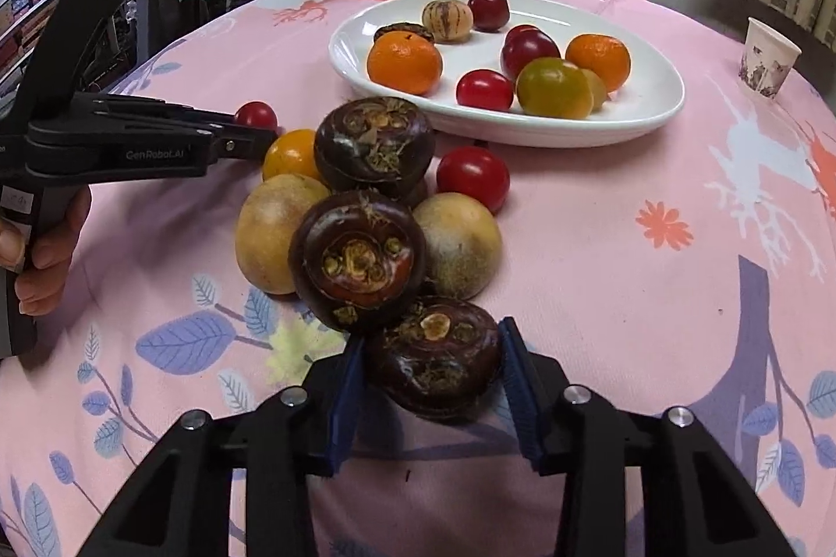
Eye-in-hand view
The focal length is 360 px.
Question: Pulling a blind down over this picture from the top, which disappears first: the dark brown round fruit at pixel [436, 360] or the red tomato at pixel [485, 89]?
Answer: the red tomato

Question: Compared with the dark brown round fruit at pixel [436, 360], does the red tomato at pixel [485, 89] have more room between it and the photo's top edge?
Answer: no

